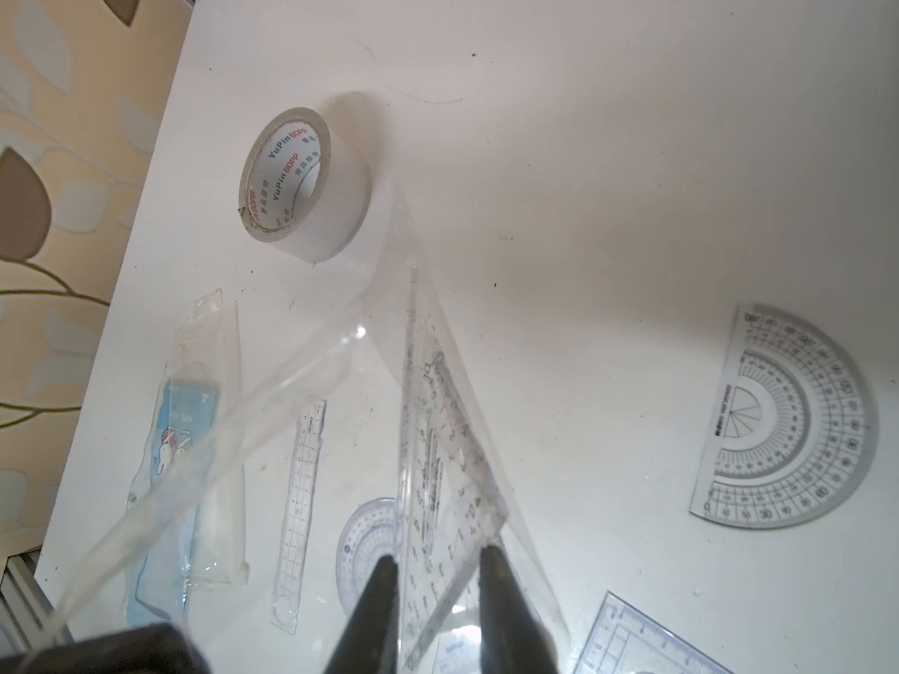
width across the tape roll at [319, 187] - 4.1 inches
